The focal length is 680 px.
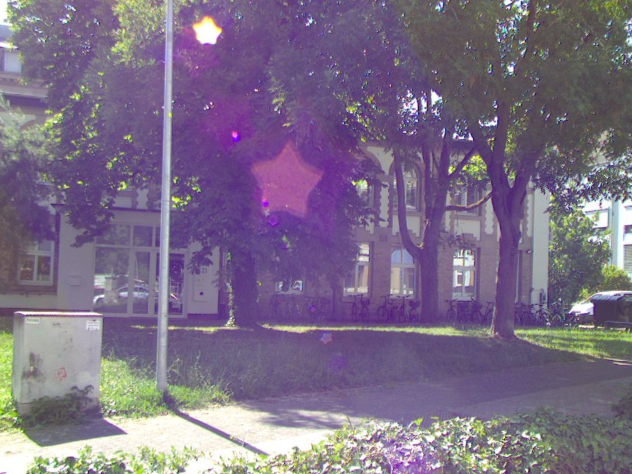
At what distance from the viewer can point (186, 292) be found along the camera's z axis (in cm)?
2433

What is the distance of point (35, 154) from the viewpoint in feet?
59.6

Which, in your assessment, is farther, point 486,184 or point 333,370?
point 486,184

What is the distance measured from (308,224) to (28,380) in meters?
8.15

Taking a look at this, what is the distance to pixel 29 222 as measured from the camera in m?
21.2

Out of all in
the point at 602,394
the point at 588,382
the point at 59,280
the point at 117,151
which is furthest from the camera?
the point at 59,280

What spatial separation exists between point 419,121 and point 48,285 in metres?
20.6

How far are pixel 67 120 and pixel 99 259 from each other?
7.74 meters

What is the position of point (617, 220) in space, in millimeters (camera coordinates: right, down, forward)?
(25223, -1261, 57742)

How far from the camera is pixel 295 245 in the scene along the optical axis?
45.6ft

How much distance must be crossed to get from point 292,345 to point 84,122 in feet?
36.0

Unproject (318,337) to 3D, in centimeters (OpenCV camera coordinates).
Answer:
(4, 226, 1581)

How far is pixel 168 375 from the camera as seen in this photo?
8144 mm

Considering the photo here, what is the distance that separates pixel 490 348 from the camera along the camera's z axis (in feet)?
46.3

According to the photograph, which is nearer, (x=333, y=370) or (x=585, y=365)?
(x=333, y=370)

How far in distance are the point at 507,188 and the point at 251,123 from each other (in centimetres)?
636

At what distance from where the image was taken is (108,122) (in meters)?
16.7

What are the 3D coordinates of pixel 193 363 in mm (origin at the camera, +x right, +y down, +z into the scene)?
(-1838, 1821, 10037)

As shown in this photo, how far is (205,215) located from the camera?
15.3 meters

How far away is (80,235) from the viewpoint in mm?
18899

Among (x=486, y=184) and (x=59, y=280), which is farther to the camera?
(x=59, y=280)

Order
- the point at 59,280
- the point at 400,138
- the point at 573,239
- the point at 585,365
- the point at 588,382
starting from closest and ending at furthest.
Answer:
1. the point at 400,138
2. the point at 588,382
3. the point at 585,365
4. the point at 59,280
5. the point at 573,239

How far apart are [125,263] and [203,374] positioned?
17918 mm
